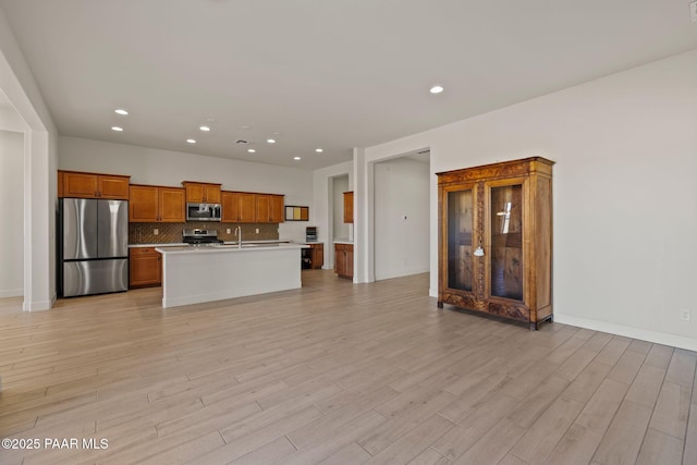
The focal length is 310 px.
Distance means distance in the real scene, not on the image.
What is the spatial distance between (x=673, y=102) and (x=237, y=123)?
18.3ft

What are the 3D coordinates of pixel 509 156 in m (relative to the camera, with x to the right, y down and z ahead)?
(2.30, -1.09, 4.51)

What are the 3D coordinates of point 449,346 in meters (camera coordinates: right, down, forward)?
(1.04, 1.19, 3.26)

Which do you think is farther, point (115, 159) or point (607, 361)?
point (115, 159)

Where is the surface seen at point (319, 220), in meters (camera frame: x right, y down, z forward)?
(-0.88, -0.37, 9.60)

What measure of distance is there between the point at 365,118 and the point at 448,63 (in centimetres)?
183

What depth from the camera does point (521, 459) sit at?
1705 mm

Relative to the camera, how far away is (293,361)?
2941mm

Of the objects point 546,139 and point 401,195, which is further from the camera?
point 401,195

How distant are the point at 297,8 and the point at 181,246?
5491mm

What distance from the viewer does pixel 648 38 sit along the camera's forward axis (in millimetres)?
2908

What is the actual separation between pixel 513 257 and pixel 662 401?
2.01m

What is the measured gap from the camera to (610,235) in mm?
3645

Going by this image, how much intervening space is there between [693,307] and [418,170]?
5.97m

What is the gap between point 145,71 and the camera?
348cm

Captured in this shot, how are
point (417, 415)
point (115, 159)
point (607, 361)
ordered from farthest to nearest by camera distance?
point (115, 159)
point (607, 361)
point (417, 415)

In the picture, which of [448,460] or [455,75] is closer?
[448,460]

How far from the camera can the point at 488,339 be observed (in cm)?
348

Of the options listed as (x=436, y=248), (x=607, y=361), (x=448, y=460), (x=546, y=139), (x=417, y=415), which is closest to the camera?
(x=448, y=460)

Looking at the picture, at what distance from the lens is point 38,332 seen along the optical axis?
12.3ft

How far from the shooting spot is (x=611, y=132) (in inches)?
143

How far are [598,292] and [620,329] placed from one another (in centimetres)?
44

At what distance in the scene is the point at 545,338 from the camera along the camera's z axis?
3504 millimetres
